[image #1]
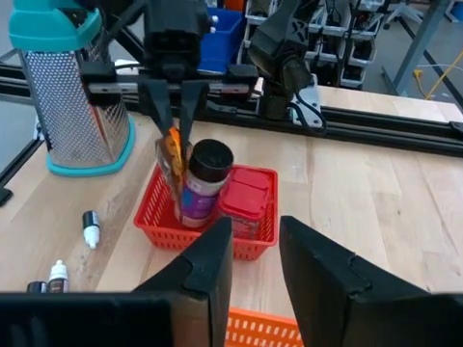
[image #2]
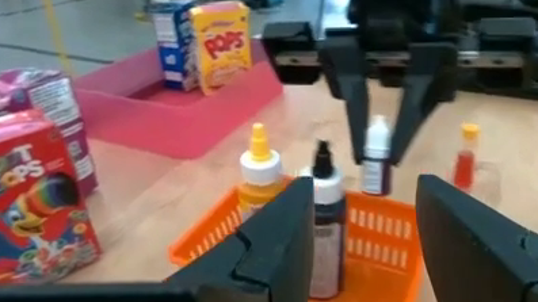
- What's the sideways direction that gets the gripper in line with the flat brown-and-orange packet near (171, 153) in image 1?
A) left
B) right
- A) left
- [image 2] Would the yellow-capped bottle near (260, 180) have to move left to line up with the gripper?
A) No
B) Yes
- A) No
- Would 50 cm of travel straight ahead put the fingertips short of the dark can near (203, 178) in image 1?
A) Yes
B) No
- B) No
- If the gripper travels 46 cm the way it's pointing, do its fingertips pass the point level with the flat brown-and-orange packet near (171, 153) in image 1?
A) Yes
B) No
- A) Yes
